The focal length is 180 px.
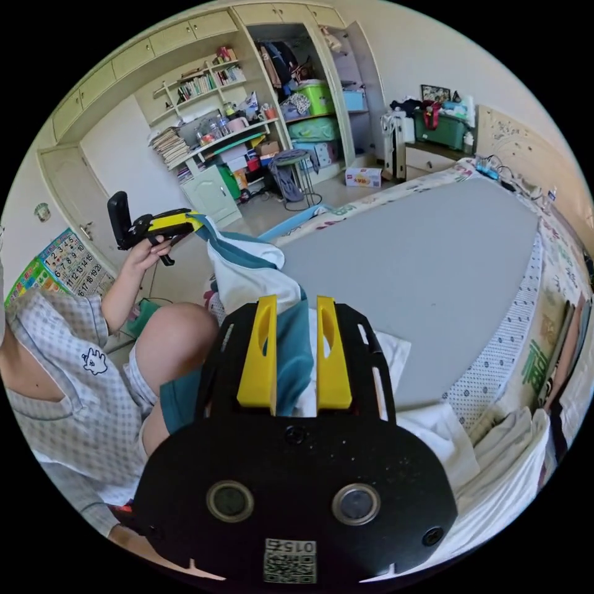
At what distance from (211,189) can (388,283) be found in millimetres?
2191

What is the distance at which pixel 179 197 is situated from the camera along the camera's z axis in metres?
1.881

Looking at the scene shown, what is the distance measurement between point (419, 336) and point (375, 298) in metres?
0.111

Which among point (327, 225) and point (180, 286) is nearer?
point (327, 225)

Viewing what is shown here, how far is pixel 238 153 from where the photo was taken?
1683 millimetres

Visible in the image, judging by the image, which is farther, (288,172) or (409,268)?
(288,172)

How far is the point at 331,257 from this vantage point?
0.429 m

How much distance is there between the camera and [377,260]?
38.4 centimetres

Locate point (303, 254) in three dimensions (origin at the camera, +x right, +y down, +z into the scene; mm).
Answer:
(13, -131, 462)

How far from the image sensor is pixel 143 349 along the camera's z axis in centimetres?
29.5

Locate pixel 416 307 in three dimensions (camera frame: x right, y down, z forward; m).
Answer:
(0.228, 0.007, 0.296)

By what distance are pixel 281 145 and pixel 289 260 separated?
83.09 inches

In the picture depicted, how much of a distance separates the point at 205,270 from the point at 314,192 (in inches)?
61.60

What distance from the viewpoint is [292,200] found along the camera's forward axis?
183.7 cm

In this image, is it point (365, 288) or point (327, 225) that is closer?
point (365, 288)

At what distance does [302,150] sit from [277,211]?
0.741 m

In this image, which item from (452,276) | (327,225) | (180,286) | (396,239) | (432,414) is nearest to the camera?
(432,414)

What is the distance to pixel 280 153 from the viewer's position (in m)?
1.339

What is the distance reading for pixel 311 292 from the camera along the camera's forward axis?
38.0 centimetres

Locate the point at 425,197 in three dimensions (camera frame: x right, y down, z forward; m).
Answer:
(0.499, -0.416, 0.513)

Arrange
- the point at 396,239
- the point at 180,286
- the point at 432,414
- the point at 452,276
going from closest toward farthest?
the point at 432,414 → the point at 452,276 → the point at 396,239 → the point at 180,286

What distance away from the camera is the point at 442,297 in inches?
11.38

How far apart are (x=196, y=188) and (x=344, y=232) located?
2018 millimetres
